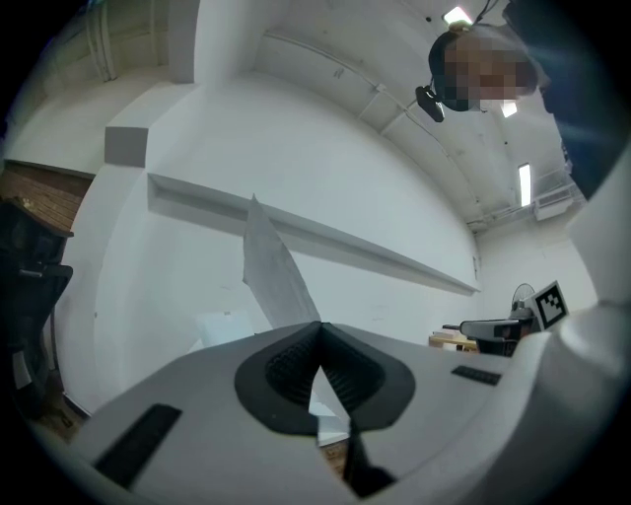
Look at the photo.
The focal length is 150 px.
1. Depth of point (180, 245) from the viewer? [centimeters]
62.2 centimeters
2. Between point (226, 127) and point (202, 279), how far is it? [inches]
36.2 inches
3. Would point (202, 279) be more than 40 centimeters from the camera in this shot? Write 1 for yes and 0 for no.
1
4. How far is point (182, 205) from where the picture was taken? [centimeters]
65.4 centimeters
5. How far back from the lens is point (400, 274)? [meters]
1.279 meters
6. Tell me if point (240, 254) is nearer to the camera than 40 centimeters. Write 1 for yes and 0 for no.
0
